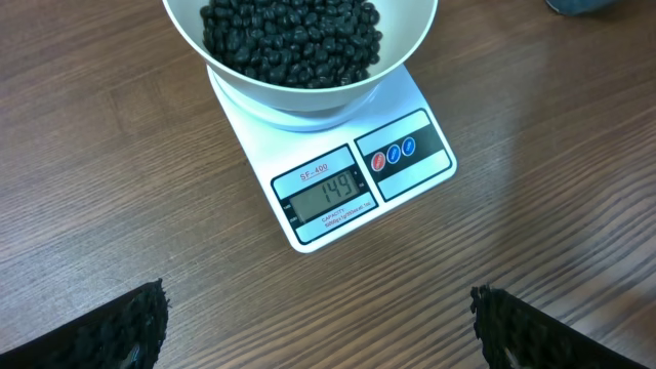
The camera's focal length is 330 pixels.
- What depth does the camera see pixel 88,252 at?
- roughly 9.6 inches
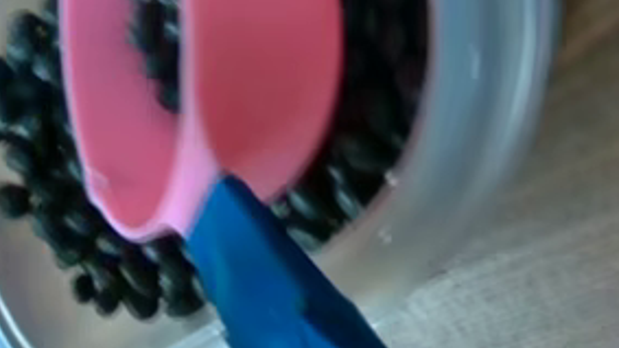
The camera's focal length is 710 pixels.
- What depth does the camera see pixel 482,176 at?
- roughly 3.3 inches
